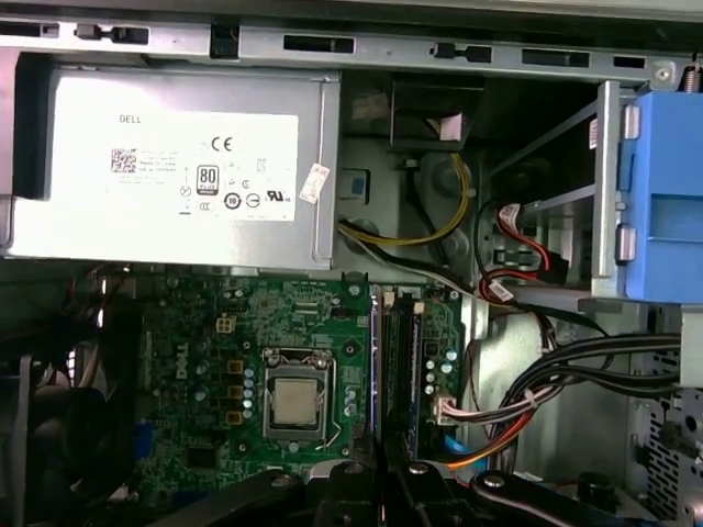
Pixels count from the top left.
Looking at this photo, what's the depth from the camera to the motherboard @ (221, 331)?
~12.2 inches
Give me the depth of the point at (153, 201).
~6.8 inches
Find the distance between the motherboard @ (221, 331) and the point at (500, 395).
~8.5 inches
